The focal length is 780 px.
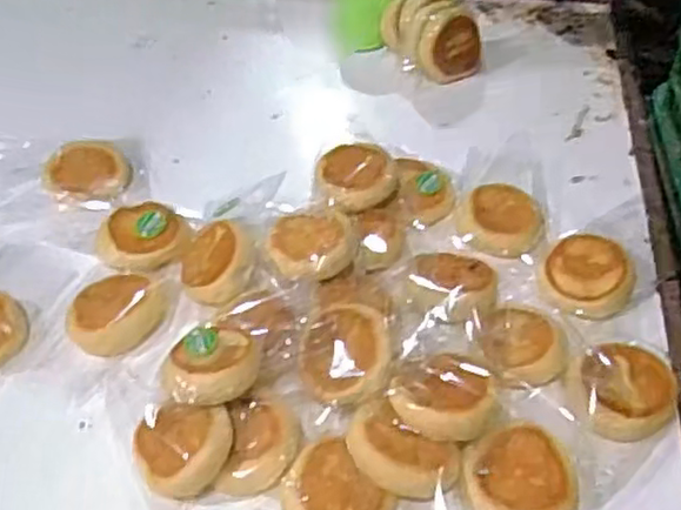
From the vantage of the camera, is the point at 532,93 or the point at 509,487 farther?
the point at 532,93

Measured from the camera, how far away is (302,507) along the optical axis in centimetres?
64.9

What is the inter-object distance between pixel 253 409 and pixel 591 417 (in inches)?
11.74

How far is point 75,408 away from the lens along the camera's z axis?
2.443 ft

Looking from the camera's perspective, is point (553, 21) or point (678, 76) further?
point (553, 21)

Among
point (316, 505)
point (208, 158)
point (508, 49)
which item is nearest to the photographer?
point (316, 505)

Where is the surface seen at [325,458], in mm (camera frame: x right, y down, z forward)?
(-14, 179, 684)

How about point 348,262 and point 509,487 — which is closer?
point 509,487

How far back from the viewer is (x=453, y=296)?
2.565ft

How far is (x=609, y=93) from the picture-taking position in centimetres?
102.7

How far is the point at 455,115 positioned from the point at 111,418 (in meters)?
0.59

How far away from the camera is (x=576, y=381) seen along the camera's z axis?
730 millimetres

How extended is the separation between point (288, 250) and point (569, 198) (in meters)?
0.34

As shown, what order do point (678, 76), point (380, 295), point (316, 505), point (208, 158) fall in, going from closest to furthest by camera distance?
point (316, 505)
point (380, 295)
point (678, 76)
point (208, 158)

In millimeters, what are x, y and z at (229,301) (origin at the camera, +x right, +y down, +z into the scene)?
(-115, 48, 803)

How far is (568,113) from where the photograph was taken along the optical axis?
1006 mm

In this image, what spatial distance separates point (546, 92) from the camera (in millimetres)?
1033

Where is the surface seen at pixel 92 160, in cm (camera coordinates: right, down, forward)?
(-29.3, -11.2, 90.8)

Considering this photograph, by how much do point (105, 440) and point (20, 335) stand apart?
14.9cm

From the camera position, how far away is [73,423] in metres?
0.74

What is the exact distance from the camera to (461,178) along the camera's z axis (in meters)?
0.92

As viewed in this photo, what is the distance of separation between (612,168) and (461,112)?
0.685 feet

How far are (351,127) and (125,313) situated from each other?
395 mm
